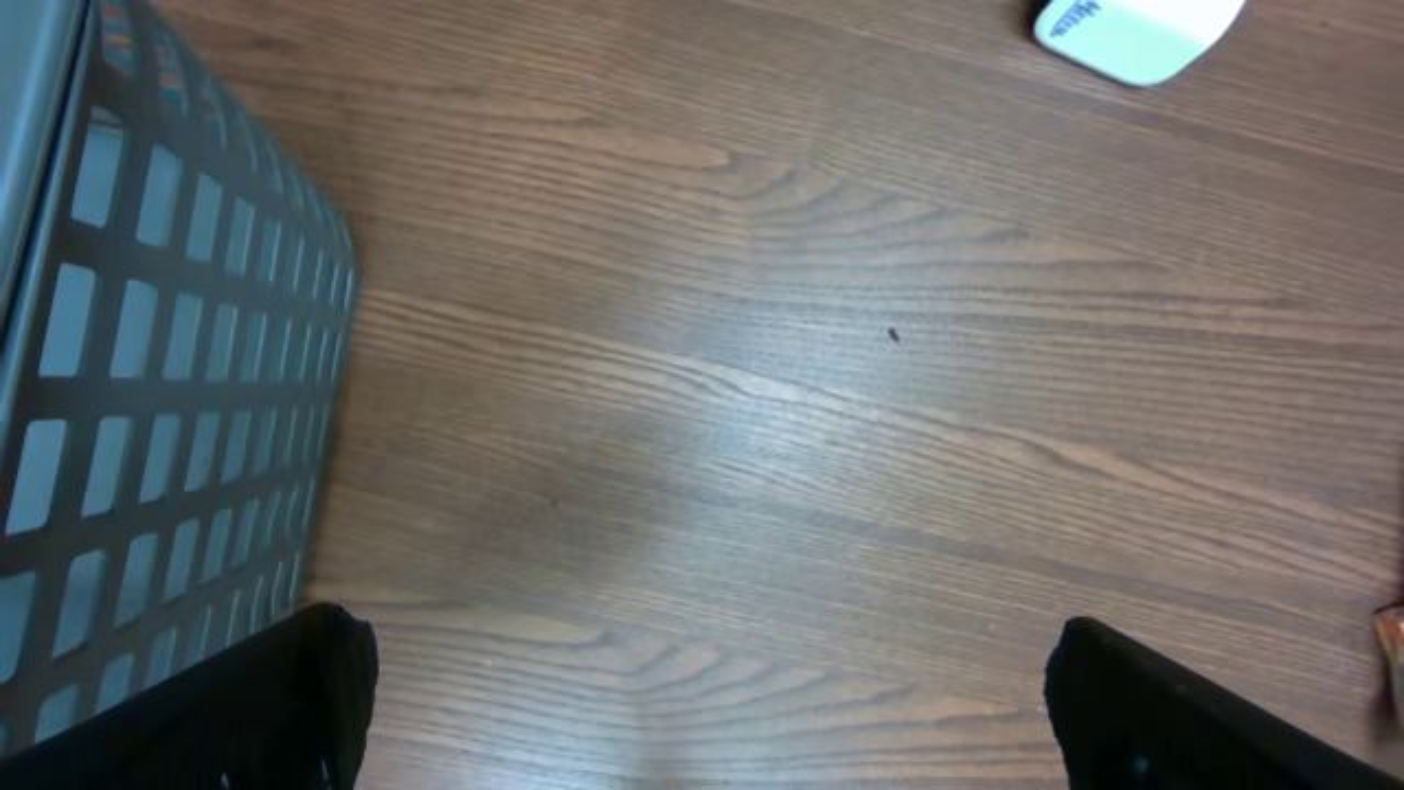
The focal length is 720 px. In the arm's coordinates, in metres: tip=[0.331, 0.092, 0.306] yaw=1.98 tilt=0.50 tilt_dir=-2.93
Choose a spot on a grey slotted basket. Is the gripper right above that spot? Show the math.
Grey slotted basket: pixel (178, 286)
Going straight down, the gripper lands at: (646, 474)
Error right in the image ≈ -0.142 m
Error up in the image ≈ 0.069 m
Image right, in the arm's axes = (cos(yaw), sin(yaw)) = (cos(1.98), sin(1.98)) = (-0.398, 0.917)
Image up, in the arm's axes = (-sin(yaw), cos(yaw)) = (-0.917, -0.398)
Move = error right * image right + error up * image up = -0.142 * (-0.398, 0.917) + 0.069 * (-0.917, -0.398) = (-0.007, -0.158) m
New position = tip + move = (0.331, 0.092) + (-0.007, -0.158) = (0.324, -0.066) m
Length of the move = sqrt((-0.007)^2 + (-0.158)^2) = 0.158 m
Lined up (within 0.02 m)? 0.158 >= 0.02, so no
